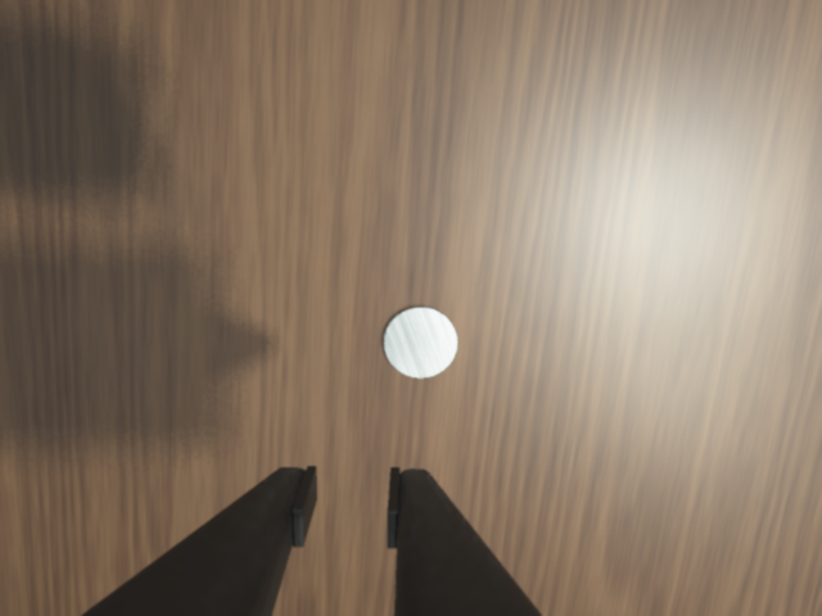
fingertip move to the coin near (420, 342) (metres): right 0.01, then up 0.00, then forward 0.09
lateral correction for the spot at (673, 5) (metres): right 0.09
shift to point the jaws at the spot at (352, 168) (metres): left 0.01, then up 0.06
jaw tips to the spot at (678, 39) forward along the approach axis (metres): 0.09
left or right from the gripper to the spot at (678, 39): right
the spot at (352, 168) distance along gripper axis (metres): 0.09
